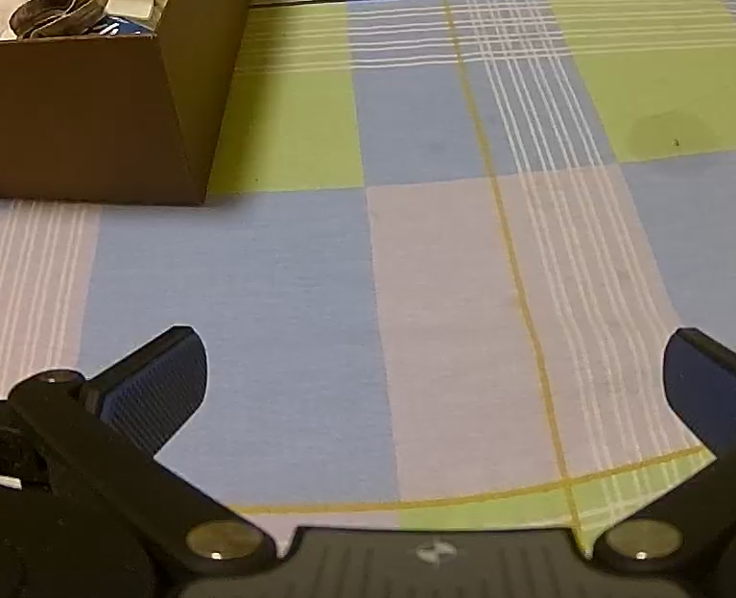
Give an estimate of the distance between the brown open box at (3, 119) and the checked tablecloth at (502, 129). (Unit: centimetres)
The direct distance between the brown open box at (3, 119) and the checked tablecloth at (502, 129) works out to 27.3 centimetres.
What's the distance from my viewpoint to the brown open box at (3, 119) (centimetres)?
The estimated depth of the brown open box at (3, 119) from the camera is 31.5 centimetres.
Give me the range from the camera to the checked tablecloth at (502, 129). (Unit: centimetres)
The checked tablecloth at (502, 129) sits 39.6 centimetres from the camera.
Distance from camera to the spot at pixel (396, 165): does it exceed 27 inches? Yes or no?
no
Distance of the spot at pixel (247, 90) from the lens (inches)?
The camera is separated from the spot at pixel (247, 90) by 16.4 inches.
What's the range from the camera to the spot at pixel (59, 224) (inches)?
The distance between the lens and the spot at pixel (59, 224) is 14.3 inches.
